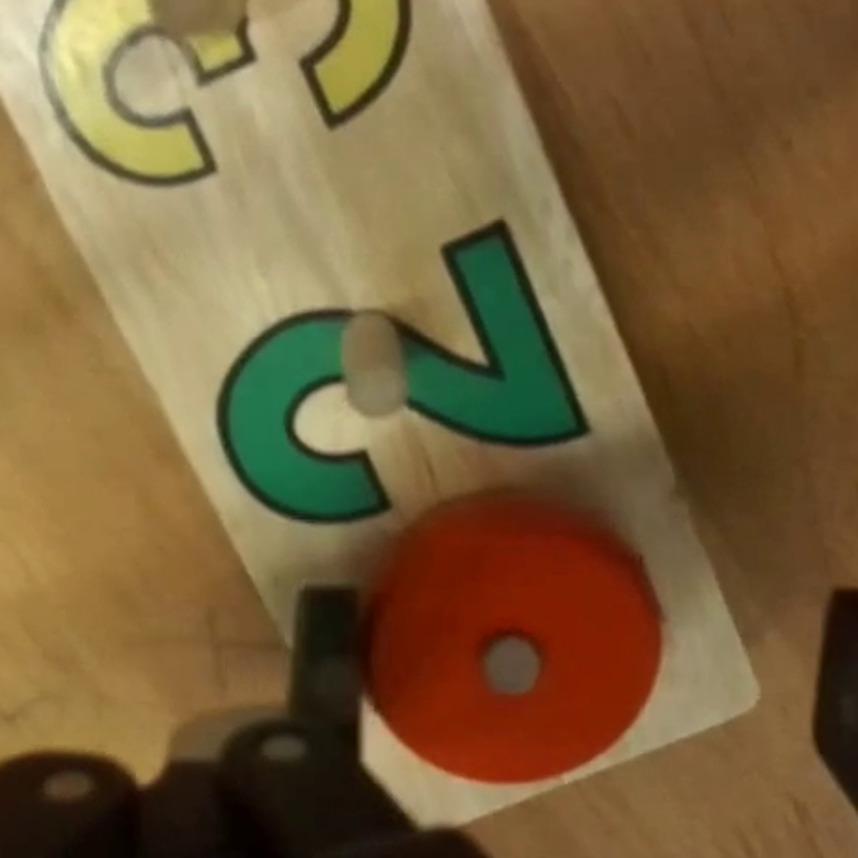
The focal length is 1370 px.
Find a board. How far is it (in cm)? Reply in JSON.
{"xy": [291, 151], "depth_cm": 16.4}
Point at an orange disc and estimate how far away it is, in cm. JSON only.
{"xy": [514, 607], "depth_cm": 16.0}
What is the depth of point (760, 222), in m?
0.169
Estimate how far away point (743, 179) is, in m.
0.167
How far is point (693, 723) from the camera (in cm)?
18.7
